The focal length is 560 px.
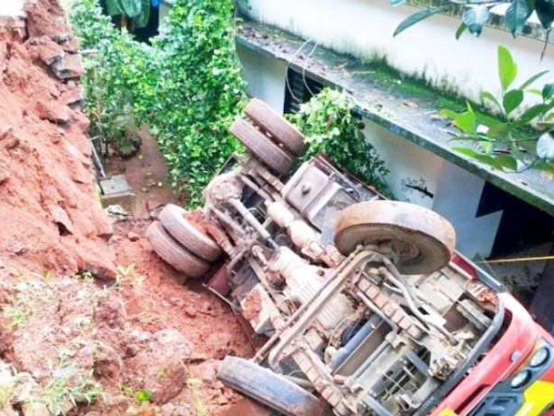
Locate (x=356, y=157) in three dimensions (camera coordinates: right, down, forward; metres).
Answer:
(0.87, -0.56, 6.26)

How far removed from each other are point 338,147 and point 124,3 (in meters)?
6.80

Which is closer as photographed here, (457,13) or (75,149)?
(75,149)

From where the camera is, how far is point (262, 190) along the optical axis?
18.7 feet

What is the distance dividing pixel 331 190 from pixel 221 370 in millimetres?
2156

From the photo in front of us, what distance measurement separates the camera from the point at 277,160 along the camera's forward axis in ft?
18.4

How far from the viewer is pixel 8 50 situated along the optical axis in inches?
178

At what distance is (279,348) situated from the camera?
3665 mm

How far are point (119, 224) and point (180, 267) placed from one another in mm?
1689

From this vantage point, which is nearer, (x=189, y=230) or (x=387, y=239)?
(x=387, y=239)

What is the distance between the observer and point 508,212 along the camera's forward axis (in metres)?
6.55

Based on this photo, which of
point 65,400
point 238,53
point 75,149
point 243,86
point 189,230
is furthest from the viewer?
point 238,53

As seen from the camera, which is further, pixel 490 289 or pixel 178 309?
pixel 178 309

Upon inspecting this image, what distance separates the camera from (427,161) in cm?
599

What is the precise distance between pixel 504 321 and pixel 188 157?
4.90 m

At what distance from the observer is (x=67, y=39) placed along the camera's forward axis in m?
5.19

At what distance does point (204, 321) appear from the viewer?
5167 mm

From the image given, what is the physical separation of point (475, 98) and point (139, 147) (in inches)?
221

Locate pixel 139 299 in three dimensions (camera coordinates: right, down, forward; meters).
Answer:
(-0.93, 0.62, 3.76)

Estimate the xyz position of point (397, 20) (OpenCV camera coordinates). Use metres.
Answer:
(1.38, -2.14, 6.50)

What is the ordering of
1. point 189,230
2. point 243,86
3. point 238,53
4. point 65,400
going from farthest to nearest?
1. point 238,53
2. point 243,86
3. point 189,230
4. point 65,400

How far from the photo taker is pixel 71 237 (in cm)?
328

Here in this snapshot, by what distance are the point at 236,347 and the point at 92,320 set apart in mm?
2868
